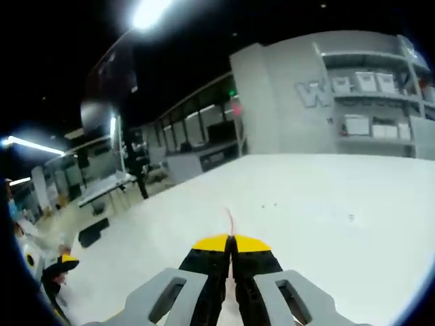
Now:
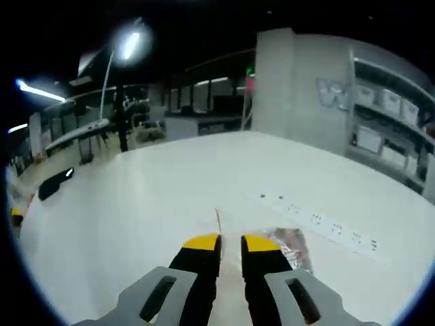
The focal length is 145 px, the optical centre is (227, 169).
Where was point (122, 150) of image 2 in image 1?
[144, 197]
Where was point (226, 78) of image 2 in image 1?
[213, 105]
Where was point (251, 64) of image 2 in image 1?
[232, 86]
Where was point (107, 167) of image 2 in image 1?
[139, 213]
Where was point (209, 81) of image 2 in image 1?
[198, 112]
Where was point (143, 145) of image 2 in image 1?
[151, 187]
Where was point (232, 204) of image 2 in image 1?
[244, 217]
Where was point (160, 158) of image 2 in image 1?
[182, 198]
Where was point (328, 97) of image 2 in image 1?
[310, 98]
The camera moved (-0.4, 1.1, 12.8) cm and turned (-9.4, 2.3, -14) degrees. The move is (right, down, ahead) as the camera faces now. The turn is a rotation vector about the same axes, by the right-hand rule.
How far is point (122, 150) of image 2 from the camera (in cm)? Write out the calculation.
Same point in image 1: (144, 197)
Lens distortion: too large to triangulate
Depth ≈ 52.4 cm
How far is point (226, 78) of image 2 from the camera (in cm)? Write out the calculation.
Same point in image 1: (213, 105)
Lens distortion: too large to triangulate
Depth ≈ 310.0 cm
